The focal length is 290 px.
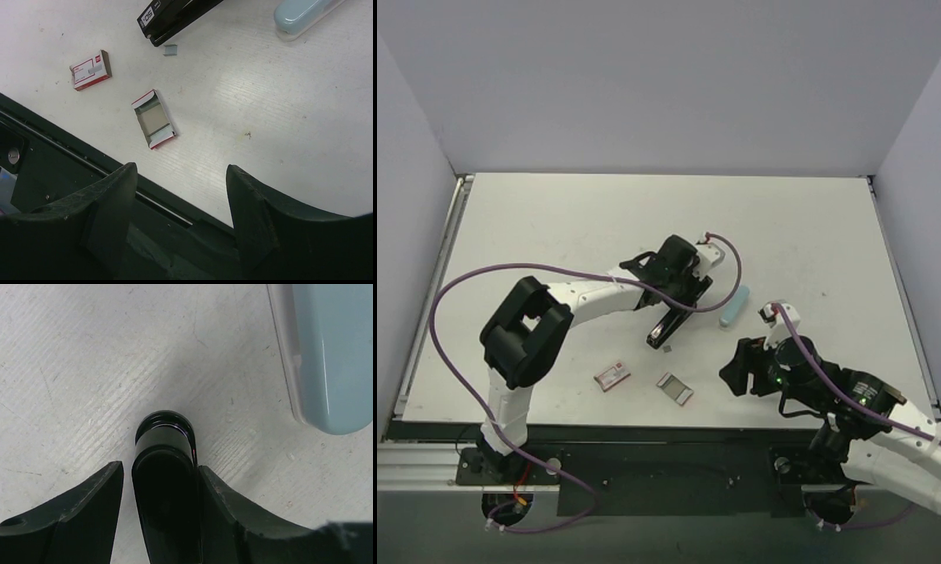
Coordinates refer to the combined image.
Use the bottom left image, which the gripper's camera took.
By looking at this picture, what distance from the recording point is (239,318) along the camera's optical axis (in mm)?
171

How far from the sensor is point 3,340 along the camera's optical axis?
166 mm

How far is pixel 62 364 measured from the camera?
6.67 inches

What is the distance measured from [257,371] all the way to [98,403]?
0.10 metres

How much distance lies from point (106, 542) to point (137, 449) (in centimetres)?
4.2

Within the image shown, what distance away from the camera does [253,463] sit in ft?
0.60

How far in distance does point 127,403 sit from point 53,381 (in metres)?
0.05

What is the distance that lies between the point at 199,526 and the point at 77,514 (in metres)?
0.07

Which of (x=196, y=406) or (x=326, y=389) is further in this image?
(x=196, y=406)

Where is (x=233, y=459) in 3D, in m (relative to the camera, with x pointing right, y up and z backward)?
(0.029, -0.022, -0.181)

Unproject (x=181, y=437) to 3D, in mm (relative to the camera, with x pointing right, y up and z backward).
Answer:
(-2, -6, -140)

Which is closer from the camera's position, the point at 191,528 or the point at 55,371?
the point at 191,528

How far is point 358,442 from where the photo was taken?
183 millimetres

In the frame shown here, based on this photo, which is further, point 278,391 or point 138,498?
point 278,391

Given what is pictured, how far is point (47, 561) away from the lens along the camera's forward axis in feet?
0.20

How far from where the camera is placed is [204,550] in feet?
0.40

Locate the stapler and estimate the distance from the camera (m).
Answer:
[167, 515], 0.124 m

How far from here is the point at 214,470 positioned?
18.2 centimetres
